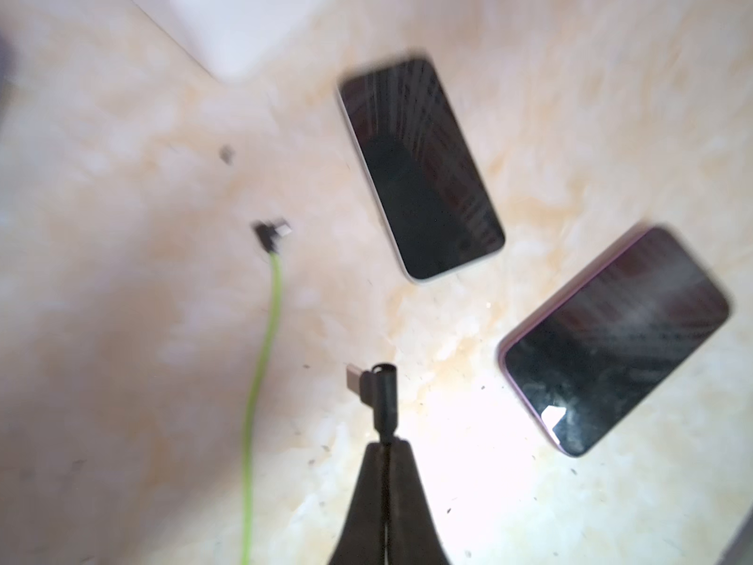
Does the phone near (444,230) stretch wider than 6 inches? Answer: no
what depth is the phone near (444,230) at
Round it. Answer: 21 centimetres
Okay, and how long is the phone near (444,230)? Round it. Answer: 14 centimetres
